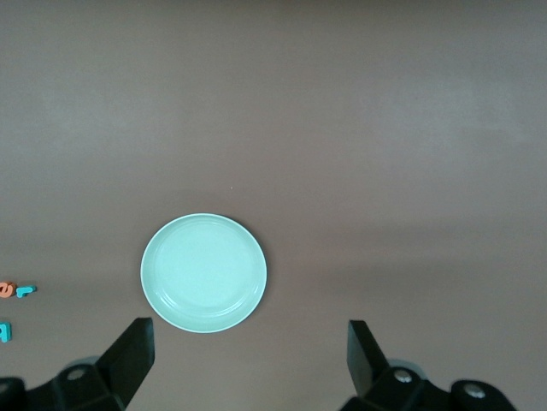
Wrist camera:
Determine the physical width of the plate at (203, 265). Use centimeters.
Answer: 19.8 cm, roughly.
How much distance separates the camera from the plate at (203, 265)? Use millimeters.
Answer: Roughly 547 mm.
